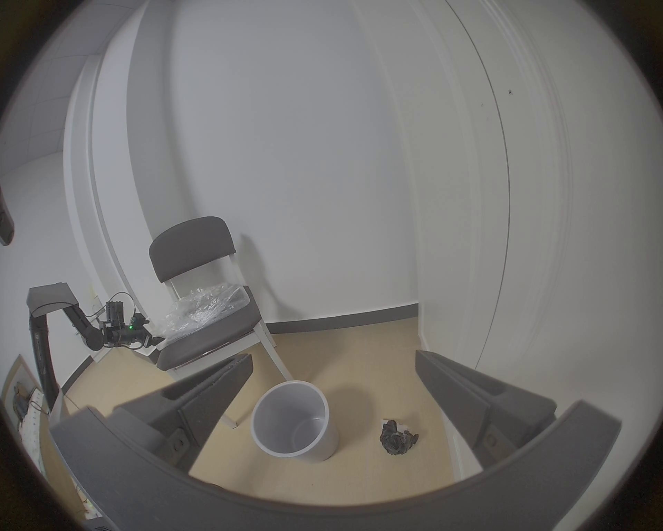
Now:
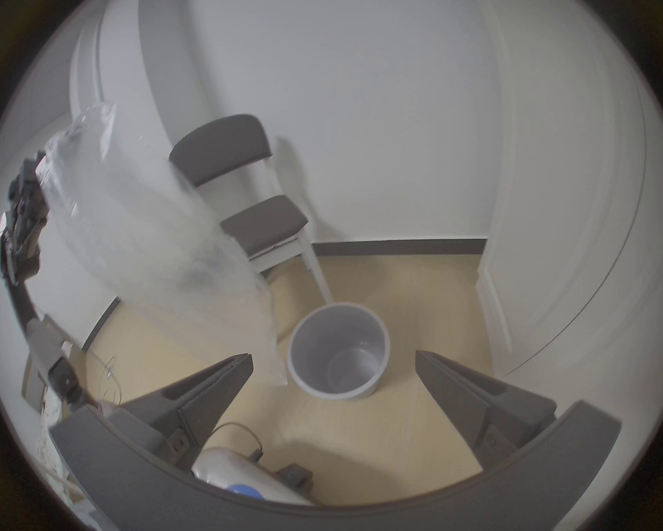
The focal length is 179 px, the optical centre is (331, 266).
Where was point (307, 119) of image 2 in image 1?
[263, 221]
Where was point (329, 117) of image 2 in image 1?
[280, 220]
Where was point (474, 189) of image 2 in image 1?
[406, 265]
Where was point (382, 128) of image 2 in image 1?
[322, 227]
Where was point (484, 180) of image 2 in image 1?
[413, 256]
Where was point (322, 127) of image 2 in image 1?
[275, 228]
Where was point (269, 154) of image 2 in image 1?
[233, 251]
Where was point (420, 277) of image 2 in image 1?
[371, 346]
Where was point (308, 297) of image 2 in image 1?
[273, 373]
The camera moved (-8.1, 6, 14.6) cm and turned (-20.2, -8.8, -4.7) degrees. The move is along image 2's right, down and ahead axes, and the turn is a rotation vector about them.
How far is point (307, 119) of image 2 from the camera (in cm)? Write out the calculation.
Match in image 1: (263, 221)
Lens distortion: too large to triangulate
Estimated depth ~ 56.2 cm
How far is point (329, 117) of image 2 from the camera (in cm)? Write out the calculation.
Match in image 1: (280, 220)
Lens distortion: too large to triangulate
Estimated depth ~ 54.2 cm
